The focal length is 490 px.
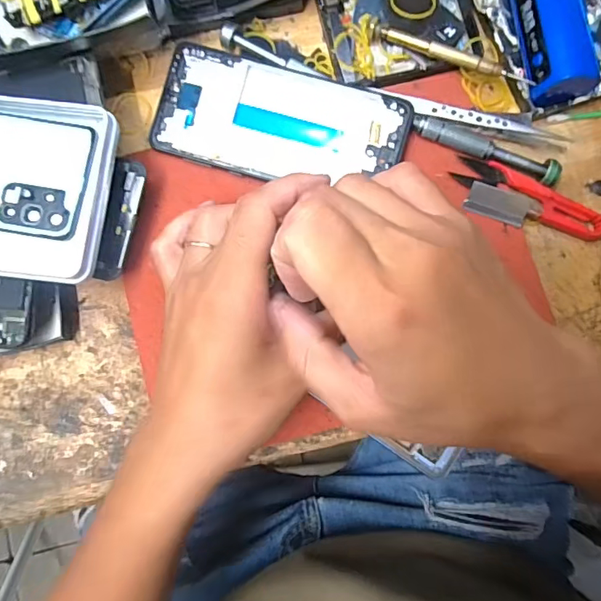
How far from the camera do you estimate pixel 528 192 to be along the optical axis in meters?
0.310

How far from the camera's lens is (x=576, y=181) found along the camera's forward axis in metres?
0.321

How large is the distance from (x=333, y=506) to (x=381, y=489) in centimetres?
4.9

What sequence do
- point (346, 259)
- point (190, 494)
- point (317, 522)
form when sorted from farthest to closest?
point (317, 522)
point (190, 494)
point (346, 259)

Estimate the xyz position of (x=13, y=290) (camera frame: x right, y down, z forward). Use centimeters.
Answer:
(-17.0, -0.6, 29.1)

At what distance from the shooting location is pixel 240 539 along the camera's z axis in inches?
17.20

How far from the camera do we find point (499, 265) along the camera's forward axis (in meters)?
0.207

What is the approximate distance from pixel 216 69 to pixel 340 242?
0.203 meters

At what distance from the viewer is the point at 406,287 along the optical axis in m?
0.176

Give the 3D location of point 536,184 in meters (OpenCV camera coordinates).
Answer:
(0.150, -0.074, 0.308)

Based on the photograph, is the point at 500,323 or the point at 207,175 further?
the point at 207,175

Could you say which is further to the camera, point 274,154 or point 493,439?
point 274,154

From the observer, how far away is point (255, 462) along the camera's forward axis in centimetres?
29.8

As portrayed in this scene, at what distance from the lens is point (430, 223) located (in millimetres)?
199

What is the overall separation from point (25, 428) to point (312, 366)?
201 millimetres

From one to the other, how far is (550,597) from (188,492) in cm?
28.5

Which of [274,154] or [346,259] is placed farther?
[274,154]

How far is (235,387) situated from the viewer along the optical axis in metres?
0.222

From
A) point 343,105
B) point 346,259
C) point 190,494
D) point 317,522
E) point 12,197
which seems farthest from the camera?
point 317,522

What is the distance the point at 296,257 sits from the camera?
0.175 metres

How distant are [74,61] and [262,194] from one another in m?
0.166

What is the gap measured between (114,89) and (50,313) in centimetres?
15.4

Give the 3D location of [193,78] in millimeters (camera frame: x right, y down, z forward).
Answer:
(-69, -143, 314)
